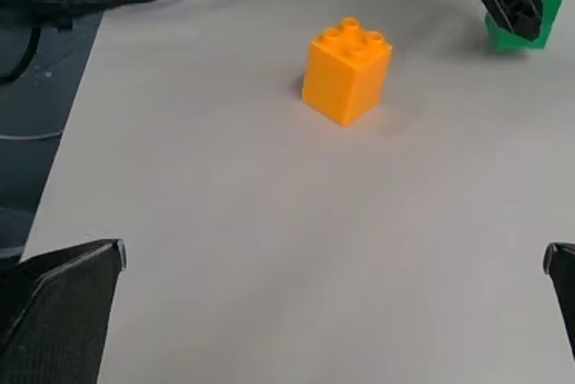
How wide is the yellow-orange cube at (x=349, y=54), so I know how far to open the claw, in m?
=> 0.040 m
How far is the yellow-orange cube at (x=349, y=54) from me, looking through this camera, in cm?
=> 29.5 cm
